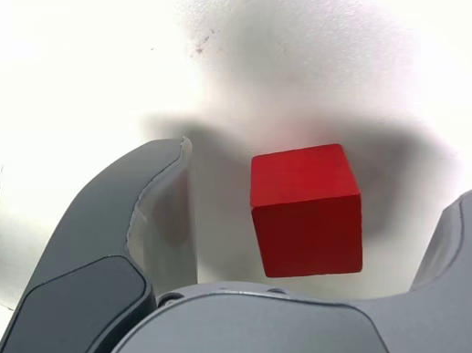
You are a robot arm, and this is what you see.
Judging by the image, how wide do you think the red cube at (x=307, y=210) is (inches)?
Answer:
1.5
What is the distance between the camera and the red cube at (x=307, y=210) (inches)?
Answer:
4.9
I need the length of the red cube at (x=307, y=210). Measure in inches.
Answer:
2.1
